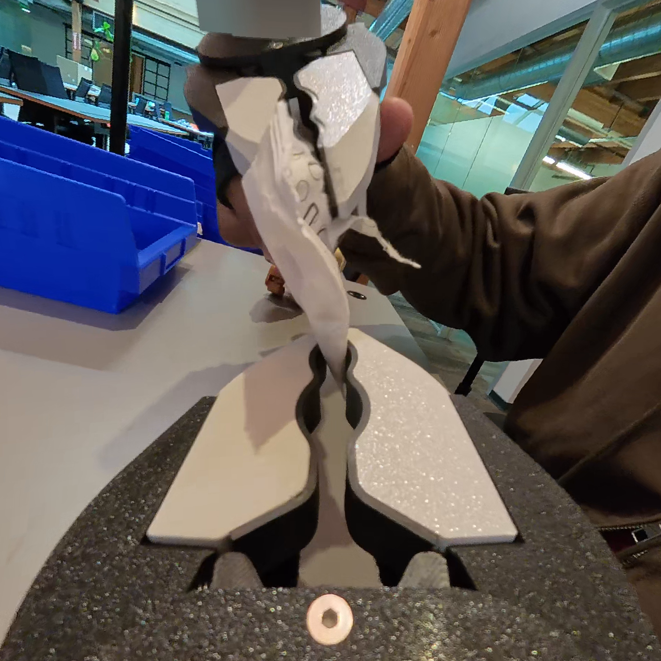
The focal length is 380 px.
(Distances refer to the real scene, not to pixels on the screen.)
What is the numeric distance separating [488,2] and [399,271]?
205.02 inches

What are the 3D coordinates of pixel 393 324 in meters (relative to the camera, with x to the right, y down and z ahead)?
(0.095, -0.005, 0.554)

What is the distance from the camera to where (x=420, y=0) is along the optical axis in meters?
1.55

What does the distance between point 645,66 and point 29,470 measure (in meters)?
5.50

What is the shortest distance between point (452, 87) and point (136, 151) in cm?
549.0

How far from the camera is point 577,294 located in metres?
0.37

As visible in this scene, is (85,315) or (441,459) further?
(85,315)

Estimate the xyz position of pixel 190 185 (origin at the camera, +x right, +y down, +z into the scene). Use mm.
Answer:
(-168, -173, 479)

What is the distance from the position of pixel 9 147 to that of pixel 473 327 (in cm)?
56.3

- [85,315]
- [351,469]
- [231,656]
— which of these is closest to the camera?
[231,656]

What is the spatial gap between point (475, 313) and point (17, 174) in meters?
0.42

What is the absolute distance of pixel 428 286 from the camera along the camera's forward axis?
1.327ft

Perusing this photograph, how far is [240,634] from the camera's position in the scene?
0.04 metres

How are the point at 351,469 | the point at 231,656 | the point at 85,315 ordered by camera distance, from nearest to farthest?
the point at 231,656
the point at 351,469
the point at 85,315

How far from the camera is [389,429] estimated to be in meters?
0.08

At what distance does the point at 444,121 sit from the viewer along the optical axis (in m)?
4.44

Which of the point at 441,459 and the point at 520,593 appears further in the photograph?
the point at 441,459

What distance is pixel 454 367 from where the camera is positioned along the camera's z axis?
9.186 feet

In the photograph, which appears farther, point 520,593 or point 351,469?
point 351,469

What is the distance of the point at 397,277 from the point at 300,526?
33.8 centimetres

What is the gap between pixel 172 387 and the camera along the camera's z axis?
0.27m

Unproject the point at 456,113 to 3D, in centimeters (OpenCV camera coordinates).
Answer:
(141.9, -238.6, 443.0)

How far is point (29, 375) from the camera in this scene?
23.7cm
